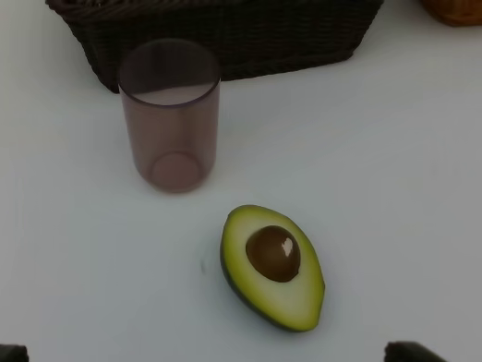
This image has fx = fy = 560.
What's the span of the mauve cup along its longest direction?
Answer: 11.4cm.
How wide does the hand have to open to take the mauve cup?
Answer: 6.5cm.
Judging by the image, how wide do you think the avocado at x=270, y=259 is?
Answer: 8.6cm.
